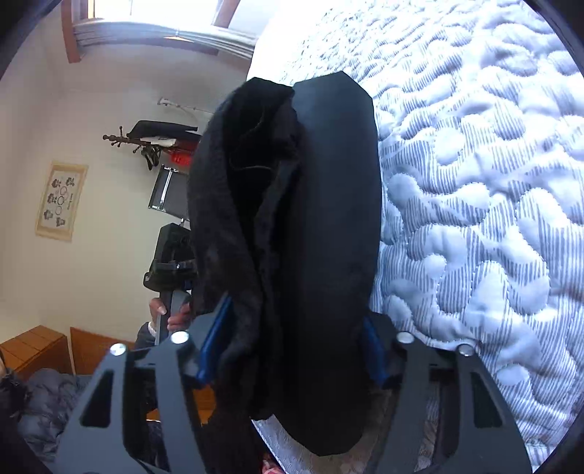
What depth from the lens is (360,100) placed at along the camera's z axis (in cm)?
9.7

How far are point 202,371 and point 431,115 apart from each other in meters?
0.152

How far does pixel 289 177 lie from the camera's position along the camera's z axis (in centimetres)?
9.5

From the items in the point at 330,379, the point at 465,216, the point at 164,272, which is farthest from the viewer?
the point at 164,272

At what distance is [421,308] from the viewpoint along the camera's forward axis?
8.6 cm

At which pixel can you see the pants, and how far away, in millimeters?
(292,237), 98 millimeters

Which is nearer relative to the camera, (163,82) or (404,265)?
(404,265)

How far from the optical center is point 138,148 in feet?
6.038

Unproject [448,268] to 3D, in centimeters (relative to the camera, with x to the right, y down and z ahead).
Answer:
(6.5, 1.2, 7.8)

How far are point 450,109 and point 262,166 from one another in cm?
9.8

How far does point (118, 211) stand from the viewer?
6.325 ft

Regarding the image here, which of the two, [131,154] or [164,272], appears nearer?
[164,272]

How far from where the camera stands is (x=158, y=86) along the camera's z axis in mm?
1830

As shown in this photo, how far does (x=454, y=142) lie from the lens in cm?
7.6

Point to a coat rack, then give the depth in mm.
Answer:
(125, 140), 1721 mm

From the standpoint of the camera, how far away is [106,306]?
1.883 m

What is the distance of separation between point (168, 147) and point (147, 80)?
1025mm

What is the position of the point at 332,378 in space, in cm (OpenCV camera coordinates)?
(1.9, 6.7, 9.1)

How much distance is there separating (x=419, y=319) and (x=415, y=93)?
4.82 inches
